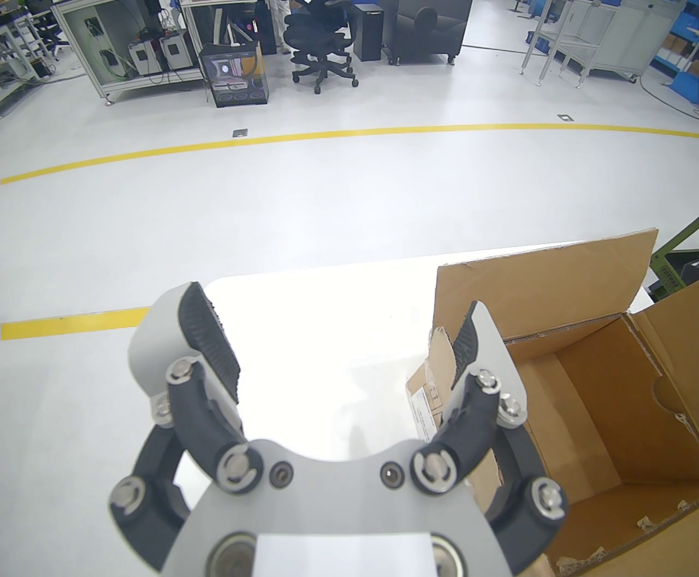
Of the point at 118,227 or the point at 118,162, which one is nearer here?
the point at 118,227

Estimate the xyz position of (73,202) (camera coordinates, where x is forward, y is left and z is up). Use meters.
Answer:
(1.639, 1.807, 0.603)

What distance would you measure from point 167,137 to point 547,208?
112.76 inches

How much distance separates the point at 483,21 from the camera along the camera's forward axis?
3896 millimetres

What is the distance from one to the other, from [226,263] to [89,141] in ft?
6.698

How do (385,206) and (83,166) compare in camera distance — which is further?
(83,166)

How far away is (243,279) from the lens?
573mm

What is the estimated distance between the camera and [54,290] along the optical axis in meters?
1.278

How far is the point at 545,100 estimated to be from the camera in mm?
2426

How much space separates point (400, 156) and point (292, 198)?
0.872 m

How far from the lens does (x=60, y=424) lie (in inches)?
36.96

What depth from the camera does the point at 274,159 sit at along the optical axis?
1.855 metres

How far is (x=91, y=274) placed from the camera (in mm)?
1330

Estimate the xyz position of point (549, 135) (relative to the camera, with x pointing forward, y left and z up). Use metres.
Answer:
(2.063, -1.765, 1.316)

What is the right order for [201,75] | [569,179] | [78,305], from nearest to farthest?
[78,305] < [569,179] < [201,75]

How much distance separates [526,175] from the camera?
5.803 ft

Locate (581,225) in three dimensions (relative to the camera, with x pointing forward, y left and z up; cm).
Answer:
(151.9, -149.0, 40.7)

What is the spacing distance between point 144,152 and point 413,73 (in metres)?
2.757

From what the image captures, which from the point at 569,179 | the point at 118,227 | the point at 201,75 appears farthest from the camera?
the point at 201,75

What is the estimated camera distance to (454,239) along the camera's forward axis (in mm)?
1458

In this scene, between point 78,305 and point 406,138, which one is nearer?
point 78,305

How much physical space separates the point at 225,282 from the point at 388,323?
1.183ft

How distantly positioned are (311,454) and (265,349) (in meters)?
0.195
